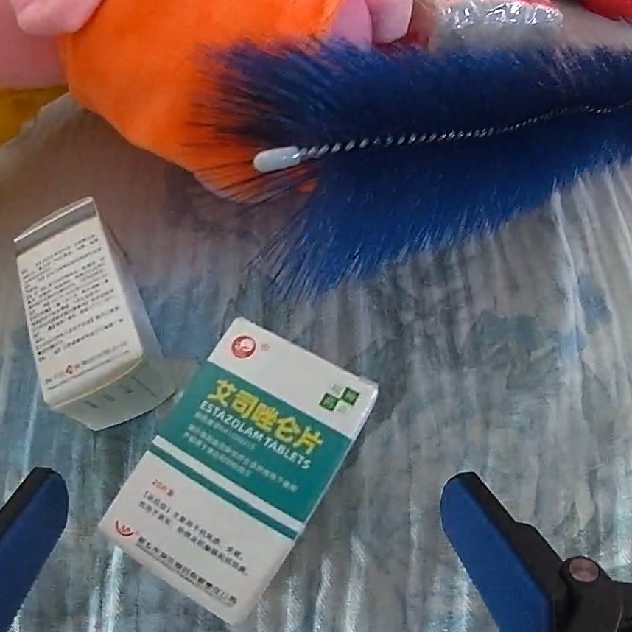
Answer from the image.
1. width of the teal-and-white tablet box at pixel (251, 472), in millimeters? Roughly is fine. Digits only.
37
2. Could you tell me how far apart the pink-and-orange plush pig at pixel (177, 21) and the white box at pixel (81, 317) really are, in millimeters? Roughly is fine. Digits only.
87
3. Where along the depth axis is the pink-and-orange plush pig, counting from the camera, in millimeters? Roughly is fine. Digits only.
103
4. Identify the one closer to the camera: the blue bottle brush or the teal-and-white tablet box at pixel (251, 472).
teal-and-white tablet box
